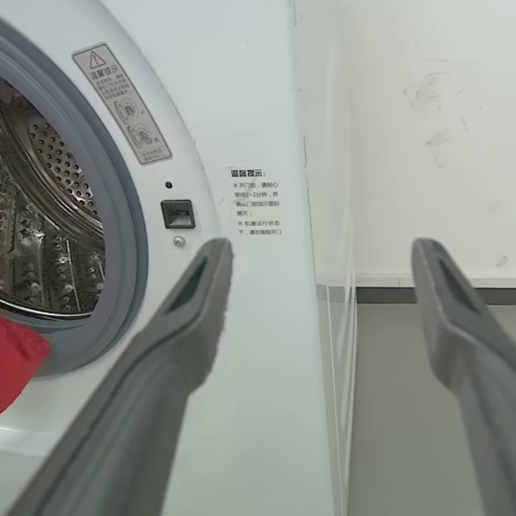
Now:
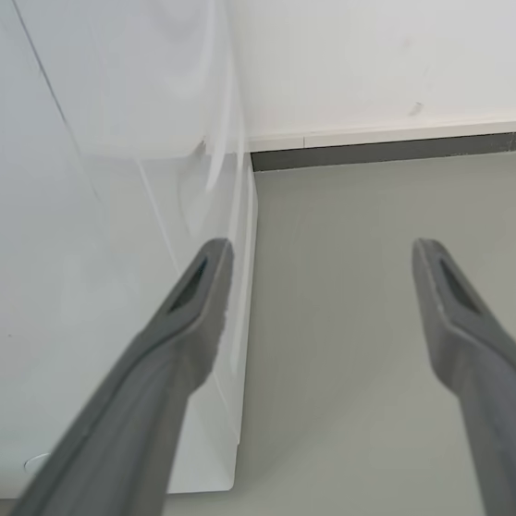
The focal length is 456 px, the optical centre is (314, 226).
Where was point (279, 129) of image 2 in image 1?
[381, 270]
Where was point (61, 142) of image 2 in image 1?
[311, 306]
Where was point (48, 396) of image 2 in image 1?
[232, 471]
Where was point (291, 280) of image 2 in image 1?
[388, 406]
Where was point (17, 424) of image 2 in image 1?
[197, 493]
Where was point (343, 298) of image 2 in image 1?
[435, 428]
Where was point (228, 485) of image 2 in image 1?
out of view
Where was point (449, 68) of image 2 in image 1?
out of view
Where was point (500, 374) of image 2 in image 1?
on the gripper
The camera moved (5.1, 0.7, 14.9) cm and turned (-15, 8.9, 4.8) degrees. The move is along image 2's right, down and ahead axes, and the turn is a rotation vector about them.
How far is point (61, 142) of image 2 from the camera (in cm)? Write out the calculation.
Match in image 1: (311, 306)
Lens distortion: small
Without the rotation = (311, 306) rotated by (15, -8.9, -4.8) degrees = (241, 189)
Parallax in x = 241 - 61 = 180 px
Pixels from centre = 241 - 314 = -73 px
Depth = (focal length · move right - pixels from centre · move ahead) / parallax = (456 · 5.1 - (-73) · 14.9) / 180 = (2325.6 - (-1087.7)) / 180 = 3413.3 / 180 = 19.0 cm
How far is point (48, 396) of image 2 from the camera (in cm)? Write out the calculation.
Match in image 1: (232, 471)
Lens distortion: small
Without the rotation = (232, 471) rotated by (15, -8.9, -4.8) degrees = (183, 347)
Parallax in x = 183 - 48 = 135 px
Pixels from centre = 183 - 314 = -131 px
Depth = (focal length · move right - pixels from centre · move ahead) / parallax = (456 · 5.1 - (-131) · 14.9) / 135 = (2325.6 - (-1951.9)) / 135 = 4277.5 / 135 = 31.7 cm
